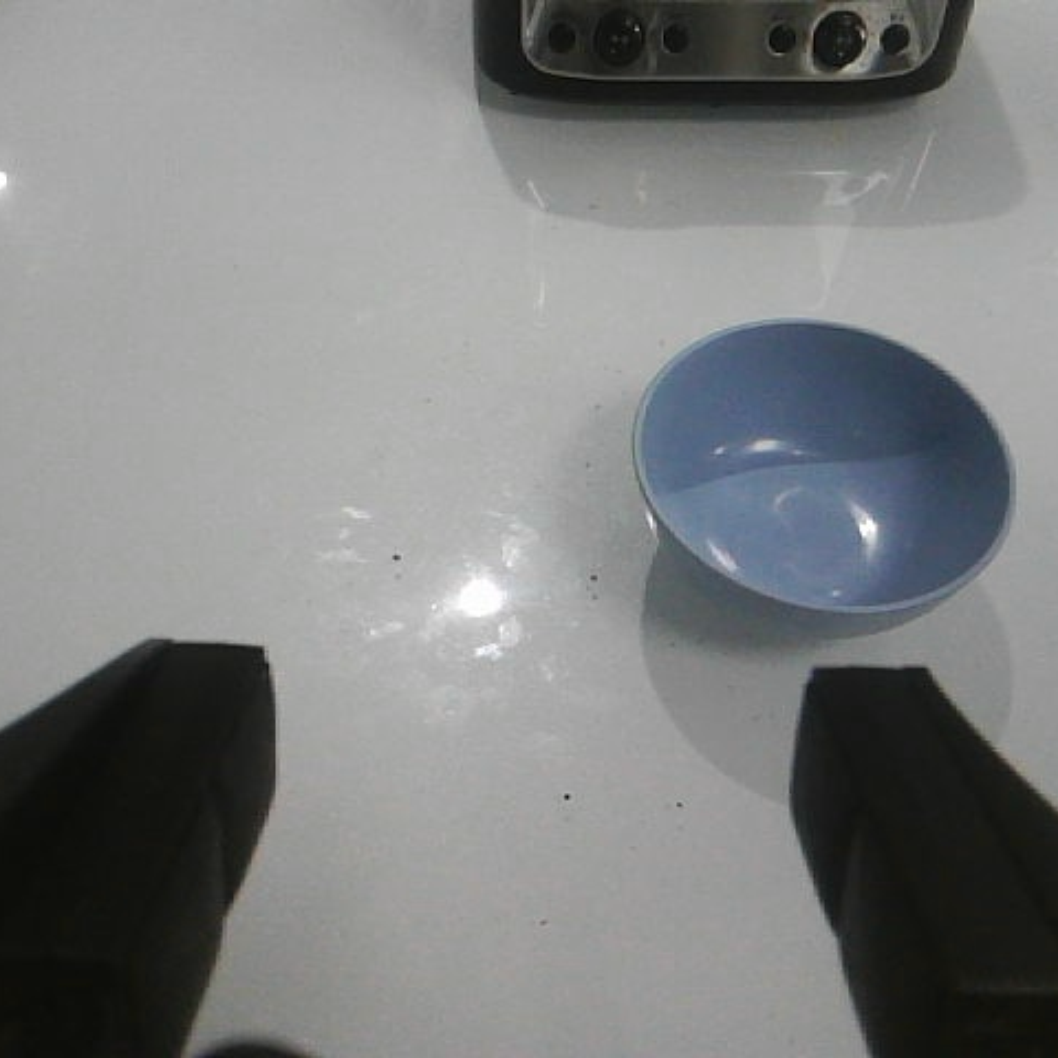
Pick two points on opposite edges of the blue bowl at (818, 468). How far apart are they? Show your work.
Real size: about 13.2 cm
Opposite edges: (643, 396), (995, 549)
Size in pixels = sqrt((995 - 643)^2 + (549 - 396)^2) = 384 px
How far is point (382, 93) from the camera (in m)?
0.621
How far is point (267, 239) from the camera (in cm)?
54.2
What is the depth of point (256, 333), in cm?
50.2
